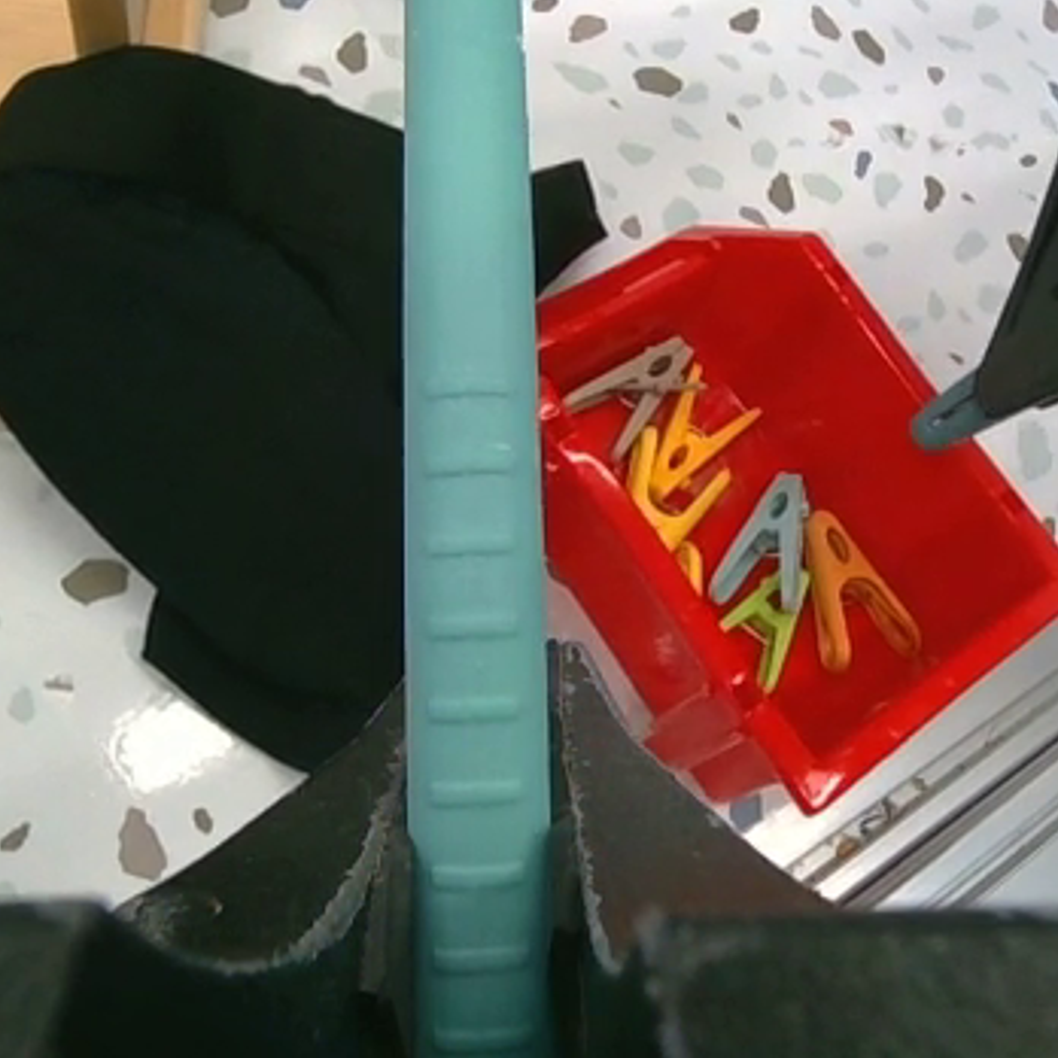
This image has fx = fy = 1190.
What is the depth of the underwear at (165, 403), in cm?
35.2
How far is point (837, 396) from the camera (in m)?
0.395
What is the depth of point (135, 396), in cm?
32.6
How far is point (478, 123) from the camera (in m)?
0.096
